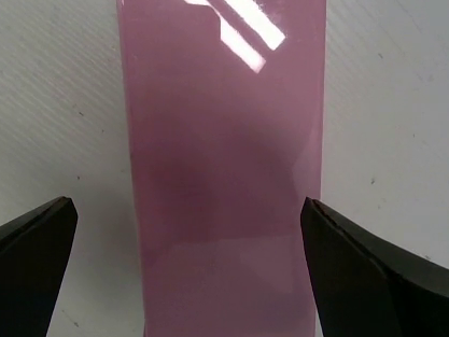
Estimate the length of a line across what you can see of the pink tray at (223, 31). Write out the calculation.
True size ≈ 7.0 cm
Edge pixels: (133, 168), (320, 157)
Size in the image = sqrt((320 - 133)^2 + (168 - 157)^2) = 187 px
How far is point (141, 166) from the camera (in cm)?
15.4
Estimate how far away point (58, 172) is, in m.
0.23
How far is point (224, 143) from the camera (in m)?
0.15
